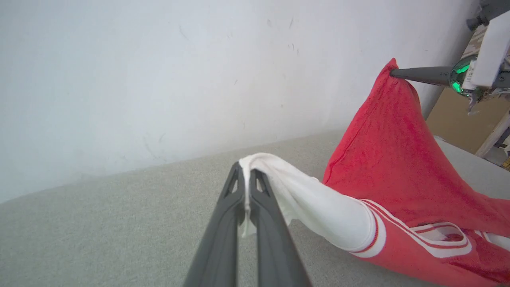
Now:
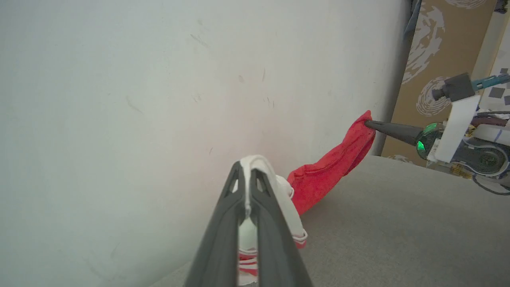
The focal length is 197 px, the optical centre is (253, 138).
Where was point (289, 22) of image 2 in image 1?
out of view
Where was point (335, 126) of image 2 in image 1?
[367, 85]
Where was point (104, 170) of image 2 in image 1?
[165, 72]
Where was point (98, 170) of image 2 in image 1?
[161, 72]
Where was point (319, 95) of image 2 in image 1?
[352, 47]
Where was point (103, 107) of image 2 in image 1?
[168, 27]
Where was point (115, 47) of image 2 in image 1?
out of view
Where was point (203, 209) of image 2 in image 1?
[228, 123]
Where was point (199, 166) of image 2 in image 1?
[228, 87]
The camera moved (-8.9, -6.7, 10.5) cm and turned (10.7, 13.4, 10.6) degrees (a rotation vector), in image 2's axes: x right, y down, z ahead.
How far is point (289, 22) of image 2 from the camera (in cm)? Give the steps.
In image 1: out of view, so can't triangulate
Estimated depth: about 44.0 cm
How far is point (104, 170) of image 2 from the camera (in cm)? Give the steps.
In image 1: (165, 72)
Lens distortion: small
Corrected for the turn = (165, 72) rotated by (-10.7, -13.4, -10.6) degrees = (98, 128)
Shift in y = 128 - 170 = -42 px
Pixels from centre = 128 - 138 = -10 px
Depth = (focal length * move down - pixels from centre * move ahead) / shift = (197 * (-6.7) - (-10) * 10.5) / (-42) = (-1319.9 - (-105)) / (-42) = -1214.9 / (-42) = 28.9 cm
